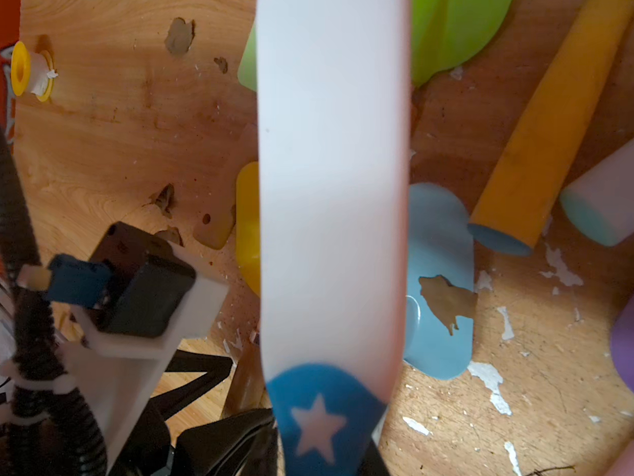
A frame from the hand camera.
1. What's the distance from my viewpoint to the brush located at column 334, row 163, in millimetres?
68
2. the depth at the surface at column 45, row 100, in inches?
17.1
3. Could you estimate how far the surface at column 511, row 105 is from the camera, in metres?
0.163
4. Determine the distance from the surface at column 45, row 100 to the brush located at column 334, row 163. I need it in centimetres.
52.5
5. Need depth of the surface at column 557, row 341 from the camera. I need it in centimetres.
15.3
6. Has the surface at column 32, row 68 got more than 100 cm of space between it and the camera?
no
